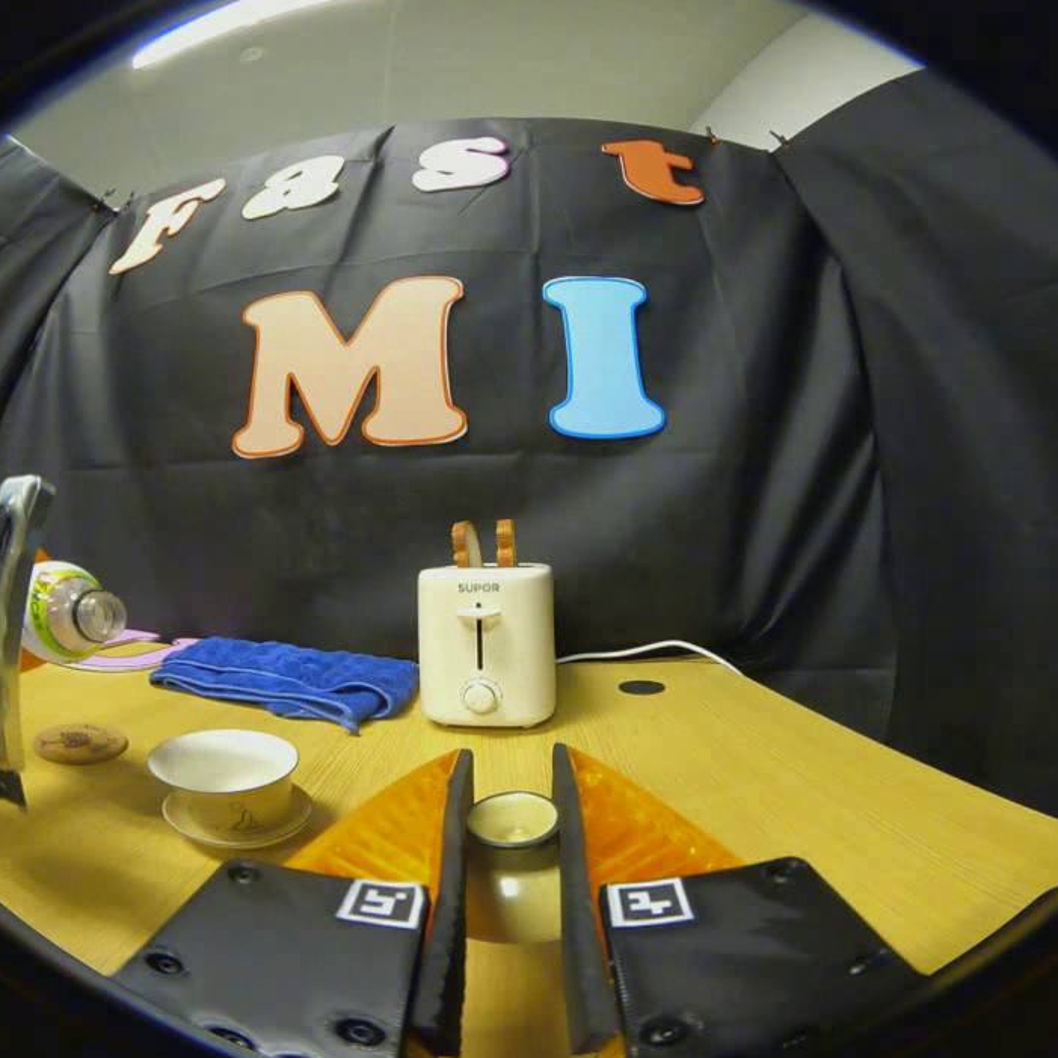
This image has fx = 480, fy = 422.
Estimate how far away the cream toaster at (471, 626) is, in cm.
48.3
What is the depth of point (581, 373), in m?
0.704
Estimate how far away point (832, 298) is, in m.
0.648
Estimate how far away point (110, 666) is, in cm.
51.8
